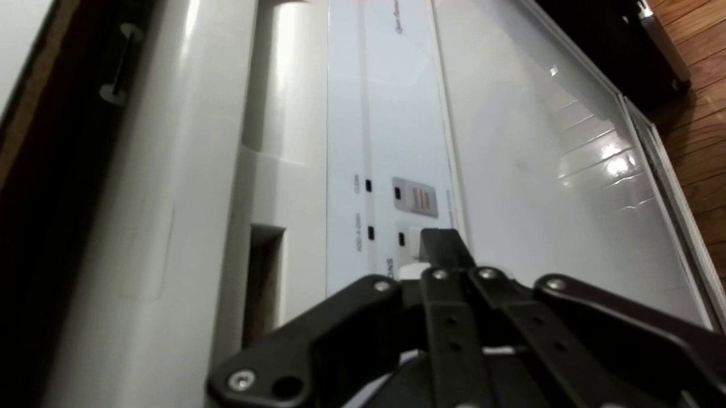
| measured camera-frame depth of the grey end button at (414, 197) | 7.5 in |
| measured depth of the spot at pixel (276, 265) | 5.7 in |
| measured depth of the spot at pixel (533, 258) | 10.3 in |
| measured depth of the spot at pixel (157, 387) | 3.7 in |
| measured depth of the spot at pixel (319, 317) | 4.2 in |
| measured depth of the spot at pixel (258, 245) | 6.0 in |
